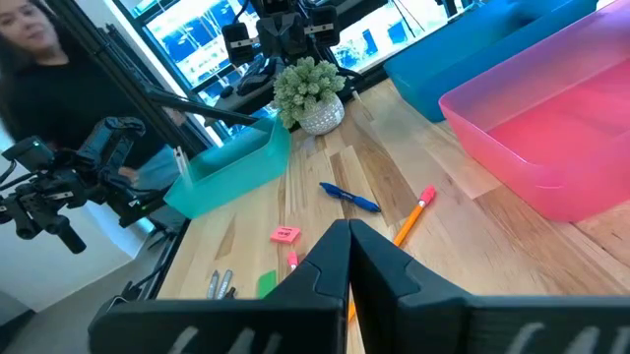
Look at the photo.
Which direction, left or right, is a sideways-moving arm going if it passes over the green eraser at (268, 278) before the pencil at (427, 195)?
Right
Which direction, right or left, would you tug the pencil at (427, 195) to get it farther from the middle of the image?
Right
